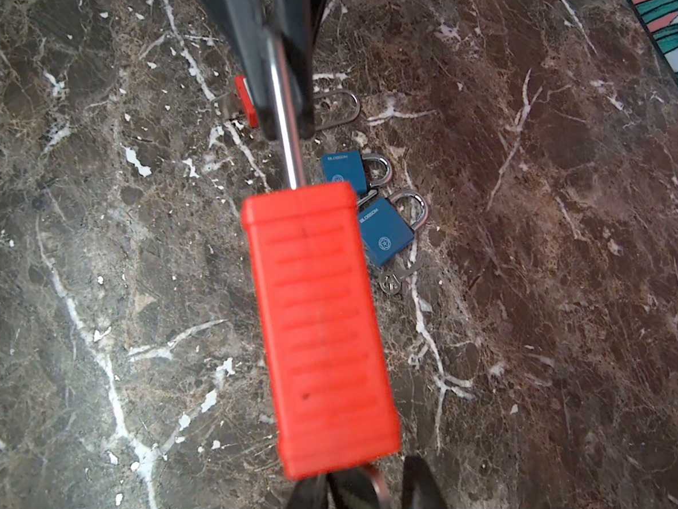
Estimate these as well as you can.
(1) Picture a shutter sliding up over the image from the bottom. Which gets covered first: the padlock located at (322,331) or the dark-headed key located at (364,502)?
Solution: the dark-headed key
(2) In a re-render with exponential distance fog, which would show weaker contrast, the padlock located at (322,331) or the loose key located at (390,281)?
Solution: the loose key
